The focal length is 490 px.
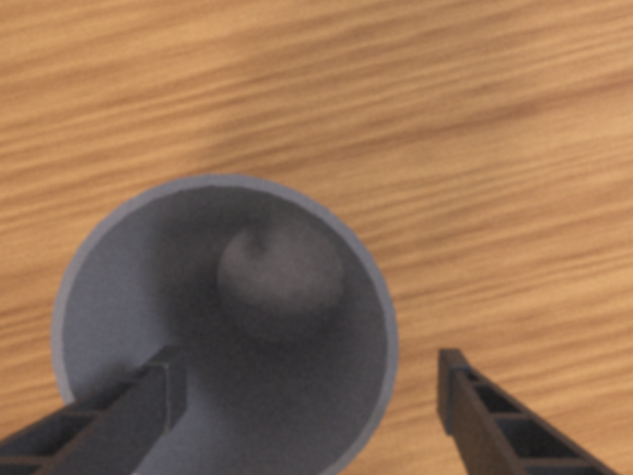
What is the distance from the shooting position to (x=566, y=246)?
0.22m

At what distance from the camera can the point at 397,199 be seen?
0.734 ft

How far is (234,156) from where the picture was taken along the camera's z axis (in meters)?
0.23

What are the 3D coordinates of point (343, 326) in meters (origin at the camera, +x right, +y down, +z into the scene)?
(0.012, 0.037, 0.200)

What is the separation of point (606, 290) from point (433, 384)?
0.09 metres

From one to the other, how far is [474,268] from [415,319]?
0.119 feet

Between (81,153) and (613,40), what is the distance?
0.24m

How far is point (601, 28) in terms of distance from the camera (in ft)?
0.69

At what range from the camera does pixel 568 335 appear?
0.22 metres

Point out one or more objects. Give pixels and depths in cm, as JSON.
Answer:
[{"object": "cup", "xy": [242, 335], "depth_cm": 22.7}]

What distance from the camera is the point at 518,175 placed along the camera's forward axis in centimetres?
21.8

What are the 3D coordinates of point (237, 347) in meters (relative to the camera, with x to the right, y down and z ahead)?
(-0.034, 0.048, 0.216)

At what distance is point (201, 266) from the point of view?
21.0cm

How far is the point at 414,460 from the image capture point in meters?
0.23

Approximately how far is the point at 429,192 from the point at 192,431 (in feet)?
0.45
